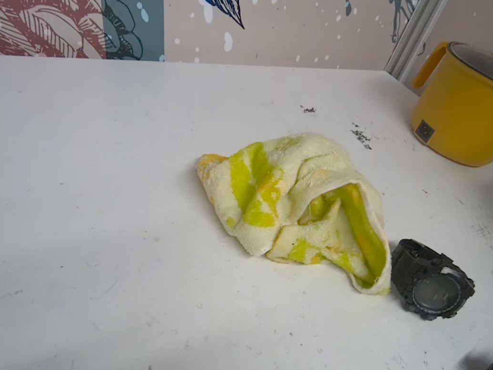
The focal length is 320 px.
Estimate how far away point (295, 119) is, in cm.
48.7
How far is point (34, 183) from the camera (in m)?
0.284
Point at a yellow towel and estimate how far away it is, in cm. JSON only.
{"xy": [291, 198], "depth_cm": 29.5}
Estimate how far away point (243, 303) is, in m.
0.260
